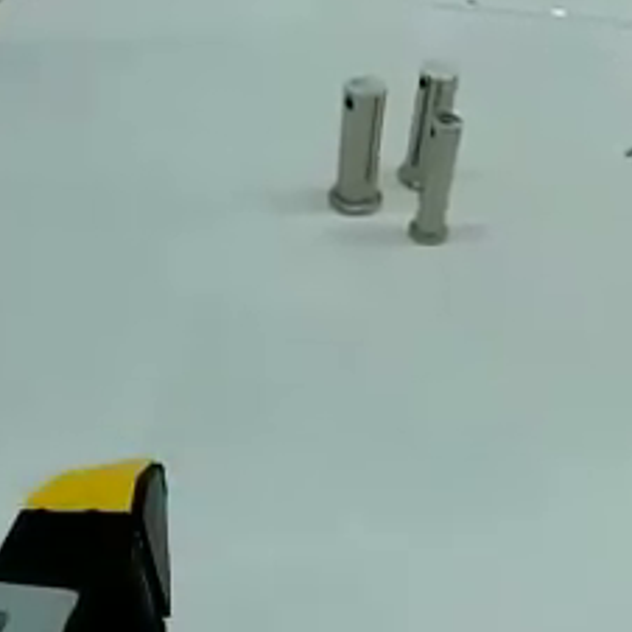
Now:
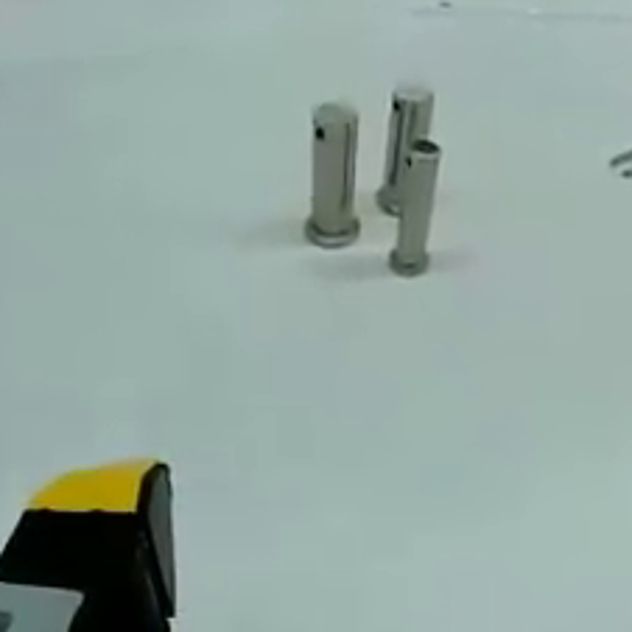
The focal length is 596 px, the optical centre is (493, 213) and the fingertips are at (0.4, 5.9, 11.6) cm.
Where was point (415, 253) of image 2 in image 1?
[434, 224]
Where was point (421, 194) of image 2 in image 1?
[442, 165]
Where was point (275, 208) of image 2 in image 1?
[299, 178]
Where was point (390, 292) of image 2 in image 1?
[409, 262]
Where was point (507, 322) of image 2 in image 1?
[521, 295]
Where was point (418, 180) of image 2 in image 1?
[440, 151]
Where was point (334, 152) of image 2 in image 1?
[361, 123]
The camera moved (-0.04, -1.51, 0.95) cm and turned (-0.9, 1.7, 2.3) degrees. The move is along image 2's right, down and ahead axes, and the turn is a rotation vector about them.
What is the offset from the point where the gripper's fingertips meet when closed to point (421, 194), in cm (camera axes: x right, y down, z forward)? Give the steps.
In image 1: (442, 165)
Lens distortion: small
Corrected for the turn = (442, 165) rotated by (0.9, -1.7, -2.3) degrees = (422, 158)
Parallax in y = 158 - 194 = -36 px
Pixels from centre = 158 - 213 = -55 px
Depth = (focal length * move down - pixels from centre * move ahead) / parallax = (596 * (-1.51) - (-55) * 0.95) / (-36) = (-899.96 - (-52.25)) / (-36) = -847.71 / (-36) = 23.5 cm
Right of the camera = (x - centre x) * depth / focal length = (421 - 493) * 23.5 / 596 = -2.8 cm
Down from the camera = (y - centre y) * depth / focal length = (194 - 213) * 23.5 / 596 = -0.7 cm
Offset = (right, down, depth) - fingertips = (-2.8, -0.7, 23.5) - (0.4, 5.9, 11.6) = (-3.2, -6.6, 11.9) cm
Is that point where the fingertips would close? no
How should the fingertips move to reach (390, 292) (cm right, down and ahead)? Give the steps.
In image 1: (409, 262)
Lens distortion: small
Corrected for the turn = (409, 262) rotated by (0.9, -1.7, -2.3) degrees = (393, 256)
Parallax in y = 256 - 292 = -36 px
Pixels from centre = 256 - 213 = 43 px
Depth = (focal length * move down - pixels from centre * move ahead) / parallax = (596 * (-1.51) - 43 * 0.95) / (-36) = (-899.96 - 40.85) / (-36) = -940.81 / (-36) = 26.1 cm
Right of the camera = (x - centre x) * depth / focal length = (390 - 493) * 26.1 / 596 = -4.5 cm
Down from the camera = (y - centre y) * depth / focal length = (292 - 213) * 26.1 / 596 = 3.5 cm
Offset = (right, down, depth) - fingertips = (-4.5, 3.5, 26.1) - (0.4, 5.9, 11.6) = (-4.9, -2.4, 14.5) cm
Is that point where the fingertips would close? no
